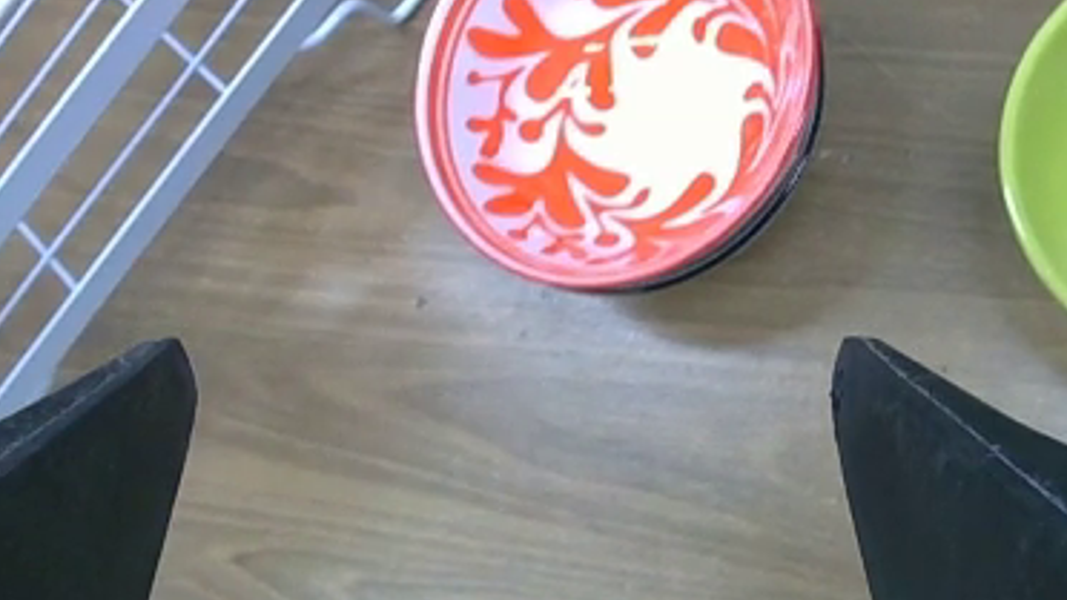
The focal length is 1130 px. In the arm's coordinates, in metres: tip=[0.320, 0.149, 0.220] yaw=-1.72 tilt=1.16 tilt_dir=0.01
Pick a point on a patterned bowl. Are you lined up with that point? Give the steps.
Patterned bowl: pixel (618, 70)
Spot straight below the gripper: (770, 450)
Offset right in the image ~ -0.034 m
Offset up in the image ~ 0.112 m
Image right, in the arm's axes = (cos(yaw), sin(yaw)) = (cos(-1.72), sin(-1.72)) = (-0.149, -0.989)
Image up, in the arm's axes = (-sin(yaw), cos(yaw)) = (0.989, -0.149)
Move = offset right * image right + offset up * image up = -0.034 * (-0.149, -0.989) + 0.112 * (0.989, -0.149) = (0.116, 0.017) m
Goal = tip + move = (0.320, 0.149) + (0.116, 0.017) = (0.436, 0.166) m
Distance to move = sqrt(0.116**2 + 0.017**2) = 0.117 m
Lined up (within 0.02 m)? 0.117 >= 0.02, so no
